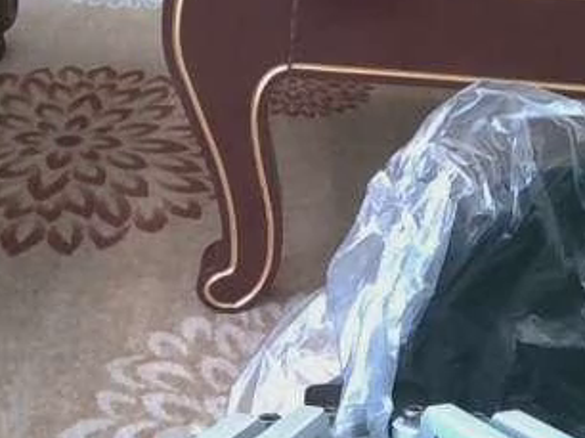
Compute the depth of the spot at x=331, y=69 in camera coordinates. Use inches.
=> about 29 inches
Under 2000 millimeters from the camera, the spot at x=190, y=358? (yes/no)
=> yes
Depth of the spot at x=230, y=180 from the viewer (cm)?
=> about 80 centimeters
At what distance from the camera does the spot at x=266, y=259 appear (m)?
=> about 0.86 meters
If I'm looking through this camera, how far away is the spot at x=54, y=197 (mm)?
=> about 1070 millimeters
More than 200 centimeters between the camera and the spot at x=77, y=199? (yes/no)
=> no
